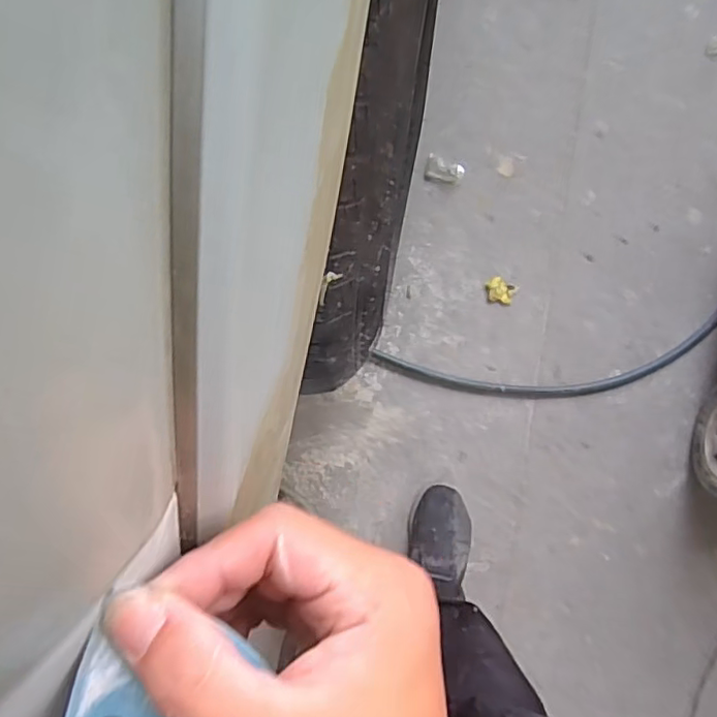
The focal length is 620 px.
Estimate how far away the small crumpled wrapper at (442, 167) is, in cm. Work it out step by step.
Edges: (425, 162), (463, 177)
Physical size ≈ 6.5 cm
Apparent size = √((463 − 425)² + (177 − 162)²) = 41 px
Depth = focal length × physical size ÷ apparent size = 620 × 6.5 ÷ 41 = 98.3 cm
